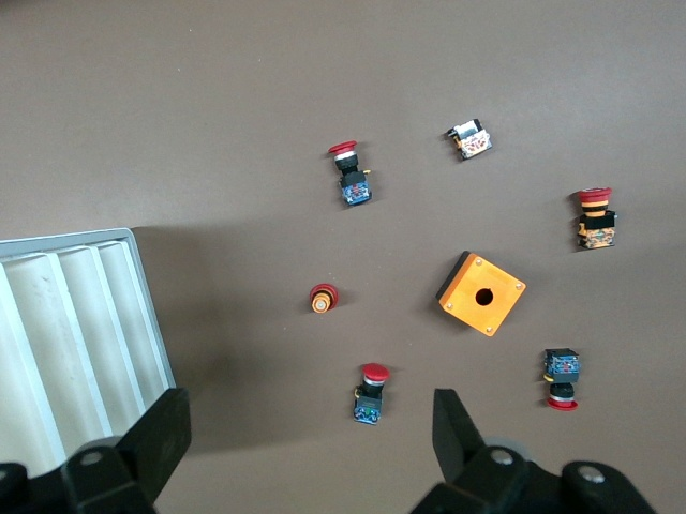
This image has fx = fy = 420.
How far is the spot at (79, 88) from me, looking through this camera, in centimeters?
55 centimeters.
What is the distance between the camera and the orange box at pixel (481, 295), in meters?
0.51 meters.
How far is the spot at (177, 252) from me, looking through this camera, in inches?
23 inches.
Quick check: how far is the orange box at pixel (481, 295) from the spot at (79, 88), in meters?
0.59 meters.
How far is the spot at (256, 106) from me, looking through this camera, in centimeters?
54 centimeters.
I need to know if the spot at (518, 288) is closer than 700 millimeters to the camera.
Yes.
